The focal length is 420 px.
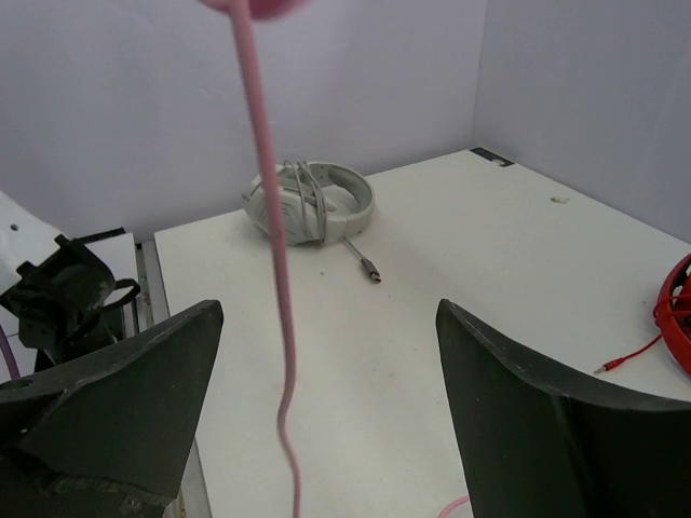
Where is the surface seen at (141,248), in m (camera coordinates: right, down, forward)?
(-0.344, -0.028, 0.710)

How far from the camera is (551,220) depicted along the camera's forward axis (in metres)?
0.675

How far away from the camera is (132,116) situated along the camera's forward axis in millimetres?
643

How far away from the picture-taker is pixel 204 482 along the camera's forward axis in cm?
36.9

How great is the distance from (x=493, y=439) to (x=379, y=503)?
0.965 ft

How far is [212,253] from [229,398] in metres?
0.287

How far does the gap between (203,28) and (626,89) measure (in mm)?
634

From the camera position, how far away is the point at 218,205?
0.777 metres

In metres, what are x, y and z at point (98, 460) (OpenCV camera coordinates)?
(-0.046, 0.036, 0.077)

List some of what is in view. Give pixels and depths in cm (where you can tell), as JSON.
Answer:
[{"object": "grey-white headphones", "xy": [308, 200], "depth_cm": 61.1}, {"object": "thin pink cable", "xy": [287, 324]}]

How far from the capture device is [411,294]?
1.817 ft

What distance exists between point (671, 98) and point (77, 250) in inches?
29.80

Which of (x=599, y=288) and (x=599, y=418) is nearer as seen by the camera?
(x=599, y=418)

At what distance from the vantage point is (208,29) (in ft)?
2.057

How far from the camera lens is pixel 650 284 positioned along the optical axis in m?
0.537

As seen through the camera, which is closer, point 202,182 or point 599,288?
point 599,288

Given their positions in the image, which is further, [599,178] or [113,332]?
[599,178]

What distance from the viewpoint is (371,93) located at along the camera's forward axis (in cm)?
79.2
